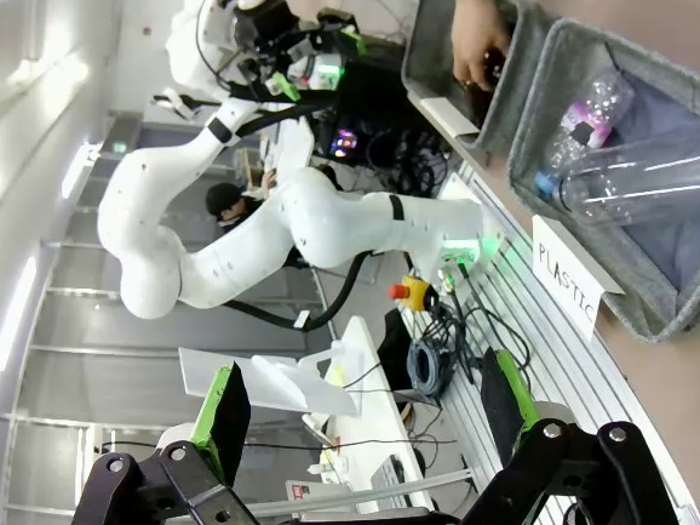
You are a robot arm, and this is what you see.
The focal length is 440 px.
Looking through the camera, the spot at pixel [120, 352] is about 2.93 m away.
The spot at pixel [47, 340] is at a depth of 2.68 m.
The nearer to the camera, of the spot at pixel [515, 490] and the spot at pixel [23, 129], is the spot at pixel [515, 490].
From the lens, the spot at pixel [138, 55] is about 4.82 m away.
Between the spot at pixel [480, 157] and the spot at pixel [448, 75], the lens is nearest to the spot at pixel [480, 157].
